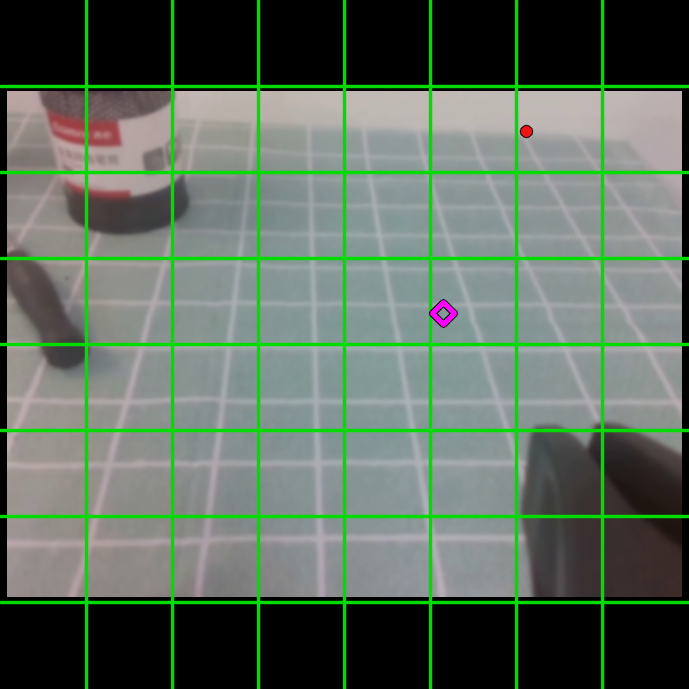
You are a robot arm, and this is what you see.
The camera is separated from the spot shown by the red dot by twenty-six inches.
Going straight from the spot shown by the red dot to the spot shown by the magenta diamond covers fourteen inches.
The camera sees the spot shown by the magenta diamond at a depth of sixteen inches.
